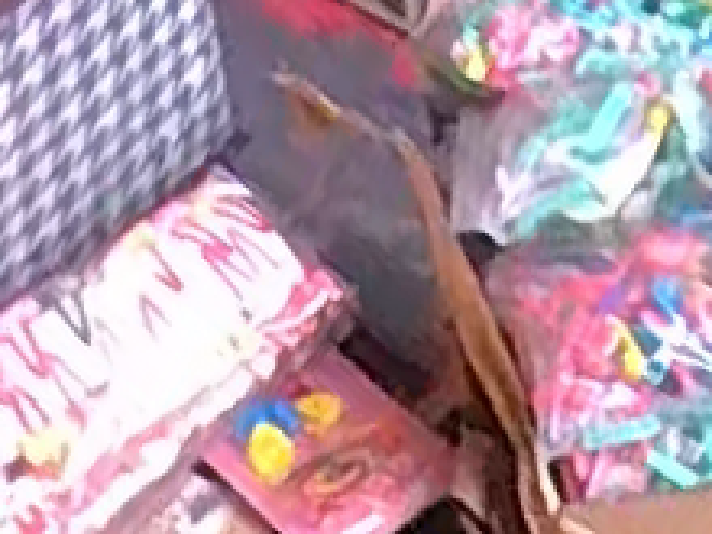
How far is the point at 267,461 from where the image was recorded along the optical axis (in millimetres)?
773

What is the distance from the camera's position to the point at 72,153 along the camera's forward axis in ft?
2.673

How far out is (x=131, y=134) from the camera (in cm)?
84.8

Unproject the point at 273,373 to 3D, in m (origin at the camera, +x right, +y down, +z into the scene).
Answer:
(-0.034, 0.045, 0.774)

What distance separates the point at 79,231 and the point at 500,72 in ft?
0.723

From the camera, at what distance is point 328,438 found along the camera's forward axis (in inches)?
30.47

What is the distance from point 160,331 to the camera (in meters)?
0.742

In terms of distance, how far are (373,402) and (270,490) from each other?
6.0cm

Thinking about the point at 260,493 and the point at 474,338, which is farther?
the point at 260,493

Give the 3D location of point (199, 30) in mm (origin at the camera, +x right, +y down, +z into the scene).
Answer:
(-71, -107, 849)

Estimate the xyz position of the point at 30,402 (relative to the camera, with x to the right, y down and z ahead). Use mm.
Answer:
(-125, 52, 718)

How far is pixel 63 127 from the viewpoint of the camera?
79.6cm

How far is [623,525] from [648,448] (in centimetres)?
3.1

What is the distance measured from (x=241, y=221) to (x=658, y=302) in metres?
0.188

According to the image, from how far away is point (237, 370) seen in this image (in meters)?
0.744

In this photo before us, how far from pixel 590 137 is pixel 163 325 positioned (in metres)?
0.186

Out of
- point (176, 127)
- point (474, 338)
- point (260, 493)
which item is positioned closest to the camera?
point (474, 338)

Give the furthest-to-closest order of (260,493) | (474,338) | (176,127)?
(176,127) → (260,493) → (474,338)

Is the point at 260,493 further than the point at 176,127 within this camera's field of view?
No

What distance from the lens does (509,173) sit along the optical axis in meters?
0.693

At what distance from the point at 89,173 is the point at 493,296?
22.1cm

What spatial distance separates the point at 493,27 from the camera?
0.744 meters
